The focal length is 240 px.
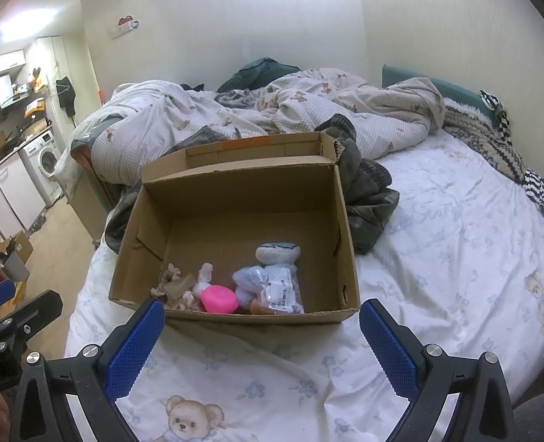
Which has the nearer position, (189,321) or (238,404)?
(238,404)

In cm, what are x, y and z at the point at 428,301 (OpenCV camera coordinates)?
(21.9, 10.7, 25.9)

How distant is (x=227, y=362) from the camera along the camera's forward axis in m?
0.242

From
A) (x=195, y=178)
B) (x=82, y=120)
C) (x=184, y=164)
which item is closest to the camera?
(x=195, y=178)

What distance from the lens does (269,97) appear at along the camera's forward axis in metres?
0.788

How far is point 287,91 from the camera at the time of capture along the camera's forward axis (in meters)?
0.619

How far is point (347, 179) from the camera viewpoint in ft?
1.184

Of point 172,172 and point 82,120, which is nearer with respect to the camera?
point 172,172

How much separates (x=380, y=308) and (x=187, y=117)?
73.2 cm

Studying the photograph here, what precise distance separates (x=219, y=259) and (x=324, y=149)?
0.265 metres

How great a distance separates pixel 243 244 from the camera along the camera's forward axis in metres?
0.357

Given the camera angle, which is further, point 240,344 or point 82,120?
point 82,120

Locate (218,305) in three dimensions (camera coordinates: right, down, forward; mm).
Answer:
(-62, 96, 253)

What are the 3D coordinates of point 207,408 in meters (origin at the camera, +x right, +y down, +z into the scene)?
(-0.071, 0.211, 0.196)

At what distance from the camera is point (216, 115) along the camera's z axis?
31.28 inches

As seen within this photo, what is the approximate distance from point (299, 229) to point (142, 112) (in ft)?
2.139

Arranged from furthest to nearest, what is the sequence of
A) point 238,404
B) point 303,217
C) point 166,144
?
point 166,144
point 303,217
point 238,404

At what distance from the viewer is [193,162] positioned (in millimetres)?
478

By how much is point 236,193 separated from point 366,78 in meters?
1.829

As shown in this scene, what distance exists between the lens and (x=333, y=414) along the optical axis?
6.85 inches

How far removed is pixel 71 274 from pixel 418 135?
185.8 centimetres

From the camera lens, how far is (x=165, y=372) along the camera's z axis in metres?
0.230

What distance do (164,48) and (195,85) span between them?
404 mm
